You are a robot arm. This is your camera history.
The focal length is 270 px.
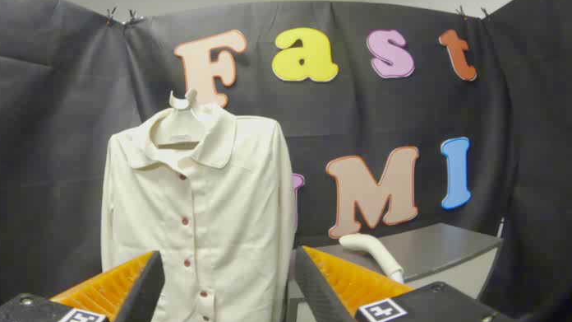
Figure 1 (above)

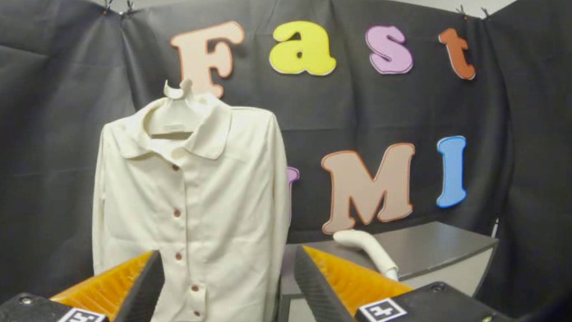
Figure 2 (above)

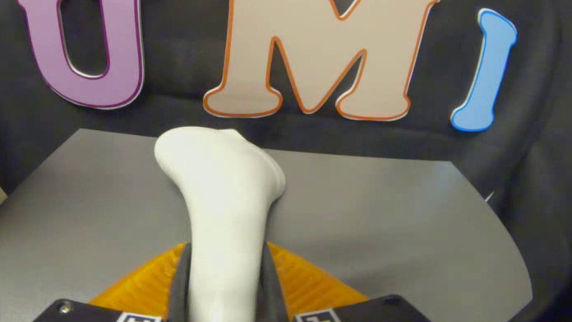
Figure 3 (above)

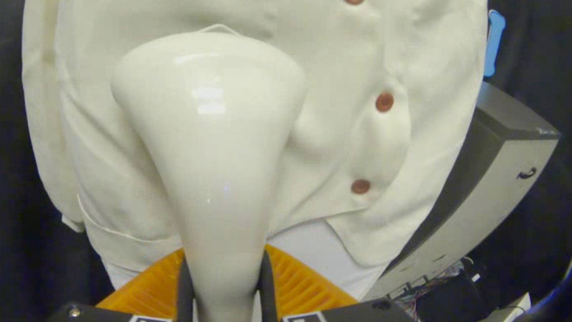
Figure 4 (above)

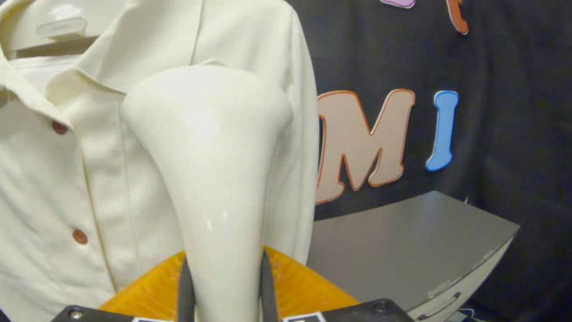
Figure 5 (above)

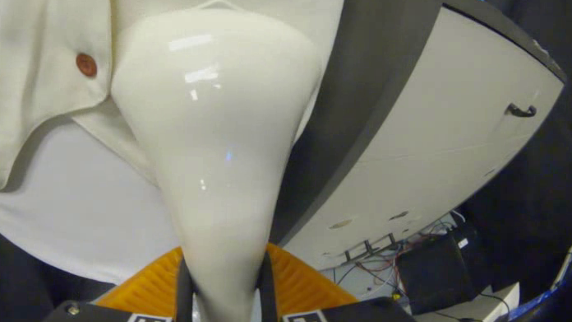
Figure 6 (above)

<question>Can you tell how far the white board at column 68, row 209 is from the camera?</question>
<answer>17.1 cm.</answer>
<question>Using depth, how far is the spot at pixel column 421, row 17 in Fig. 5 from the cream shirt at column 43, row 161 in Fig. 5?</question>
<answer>95.1 cm.</answer>
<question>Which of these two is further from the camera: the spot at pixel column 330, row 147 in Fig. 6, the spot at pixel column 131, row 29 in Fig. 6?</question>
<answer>The spot at pixel column 330, row 147 in Fig. 6.</answer>
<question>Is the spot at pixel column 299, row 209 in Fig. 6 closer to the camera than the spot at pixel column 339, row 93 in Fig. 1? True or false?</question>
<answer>True.</answer>
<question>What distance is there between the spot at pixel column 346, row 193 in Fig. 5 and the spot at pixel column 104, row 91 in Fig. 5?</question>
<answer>65.4 cm.</answer>
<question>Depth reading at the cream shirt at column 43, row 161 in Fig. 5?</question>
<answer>13.5 cm.</answer>
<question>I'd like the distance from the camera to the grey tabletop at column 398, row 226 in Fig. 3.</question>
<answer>23.7 cm.</answer>
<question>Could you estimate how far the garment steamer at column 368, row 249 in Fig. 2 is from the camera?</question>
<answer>59.7 cm.</answer>
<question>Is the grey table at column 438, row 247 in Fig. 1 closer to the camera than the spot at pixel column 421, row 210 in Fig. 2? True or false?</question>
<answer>True.</answer>
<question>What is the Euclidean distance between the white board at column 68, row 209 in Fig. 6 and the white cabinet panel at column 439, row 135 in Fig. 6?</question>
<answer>32.7 cm.</answer>
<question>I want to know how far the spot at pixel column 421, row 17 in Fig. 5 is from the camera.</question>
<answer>65.4 cm.</answer>
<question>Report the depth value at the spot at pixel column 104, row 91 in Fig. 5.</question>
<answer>14.4 cm.</answer>
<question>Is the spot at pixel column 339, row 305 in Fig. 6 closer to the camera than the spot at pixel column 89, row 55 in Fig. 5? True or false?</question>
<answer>True.</answer>
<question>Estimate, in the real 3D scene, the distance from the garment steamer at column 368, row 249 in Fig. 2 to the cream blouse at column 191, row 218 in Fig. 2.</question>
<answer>41.5 cm.</answer>
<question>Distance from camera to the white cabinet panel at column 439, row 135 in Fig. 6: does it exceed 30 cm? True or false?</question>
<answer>False.</answer>
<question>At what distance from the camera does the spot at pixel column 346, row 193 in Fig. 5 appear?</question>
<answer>71.3 cm.</answer>
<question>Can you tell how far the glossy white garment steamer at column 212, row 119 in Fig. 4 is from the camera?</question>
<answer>11.0 cm.</answer>
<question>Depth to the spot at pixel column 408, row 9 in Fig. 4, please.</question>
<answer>14.7 cm.</answer>
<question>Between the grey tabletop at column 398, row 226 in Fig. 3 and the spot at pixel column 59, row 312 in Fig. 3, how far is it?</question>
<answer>25.9 cm.</answer>
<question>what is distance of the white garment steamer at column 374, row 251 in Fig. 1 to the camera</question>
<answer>59.8 cm.</answer>
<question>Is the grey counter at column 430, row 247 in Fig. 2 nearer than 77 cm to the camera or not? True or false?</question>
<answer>True.</answer>
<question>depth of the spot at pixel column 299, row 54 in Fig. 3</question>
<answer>37.3 cm.</answer>
